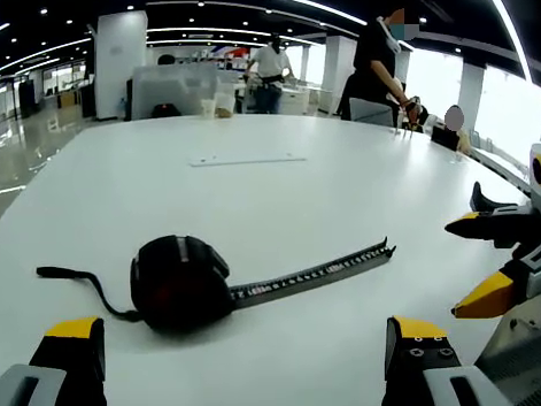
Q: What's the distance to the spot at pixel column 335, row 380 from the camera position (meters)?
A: It's about 0.171 m away.
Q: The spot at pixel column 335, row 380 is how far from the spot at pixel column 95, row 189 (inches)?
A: I get 19.9 in.
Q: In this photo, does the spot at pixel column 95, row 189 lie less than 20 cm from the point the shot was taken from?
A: nope
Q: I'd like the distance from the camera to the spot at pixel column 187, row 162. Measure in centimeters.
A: Maybe 54.0 cm.
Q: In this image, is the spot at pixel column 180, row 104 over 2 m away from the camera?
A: nope
